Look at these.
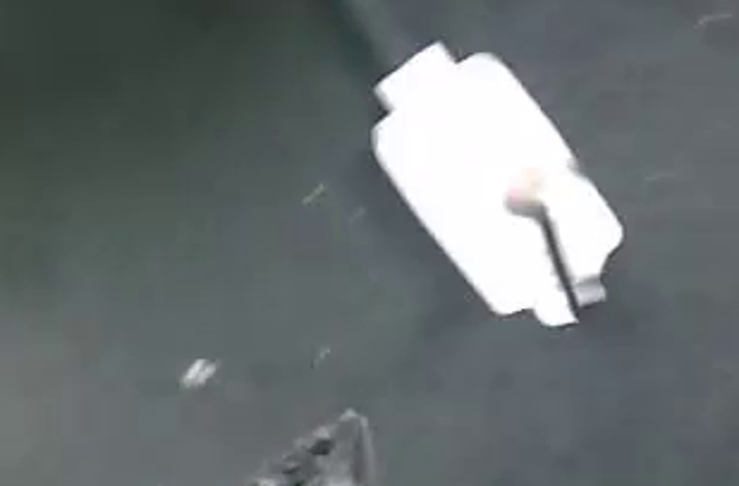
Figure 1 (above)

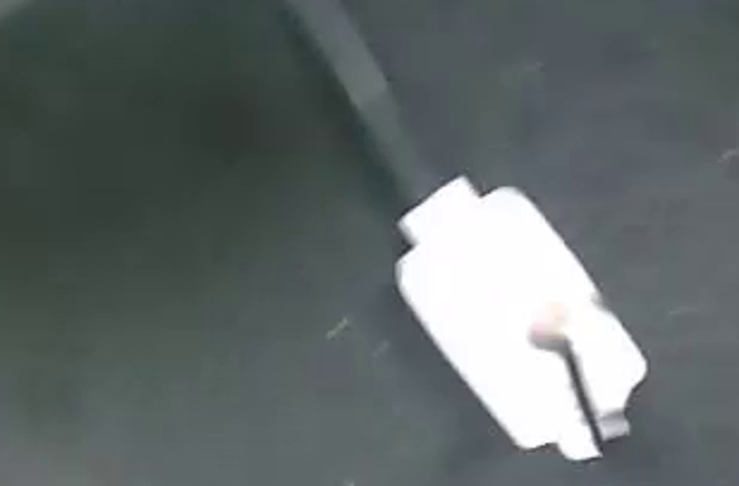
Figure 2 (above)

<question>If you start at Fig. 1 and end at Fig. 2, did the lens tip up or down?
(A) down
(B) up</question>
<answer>(B) up</answer>
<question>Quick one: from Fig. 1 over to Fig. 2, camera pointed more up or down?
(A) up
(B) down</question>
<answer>(A) up</answer>
